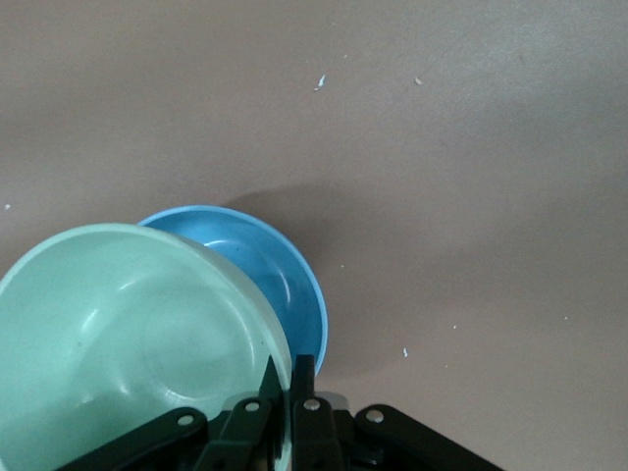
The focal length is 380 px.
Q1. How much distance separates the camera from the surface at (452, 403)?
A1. 25.9 cm

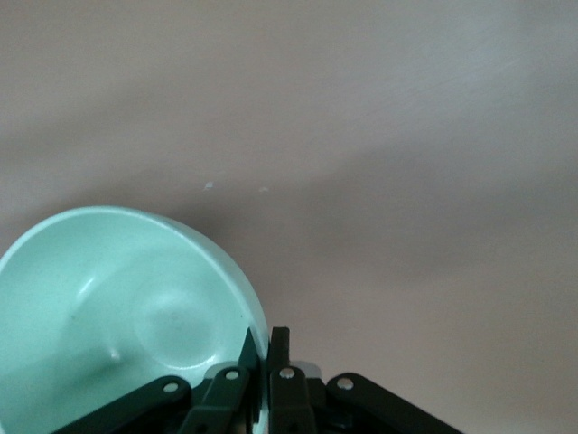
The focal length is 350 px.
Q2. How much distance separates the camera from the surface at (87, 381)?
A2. 17.7 cm

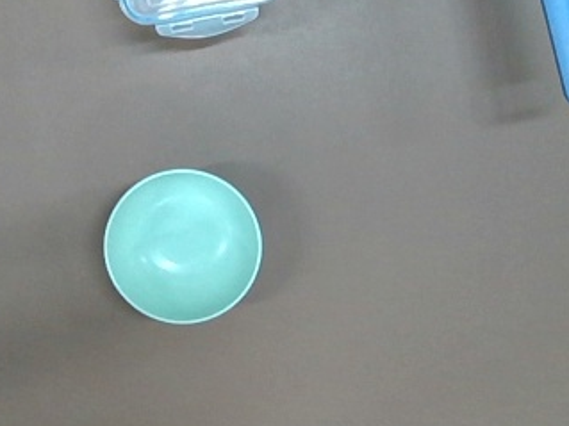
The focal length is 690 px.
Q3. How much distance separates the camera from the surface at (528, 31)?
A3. 63.3 cm

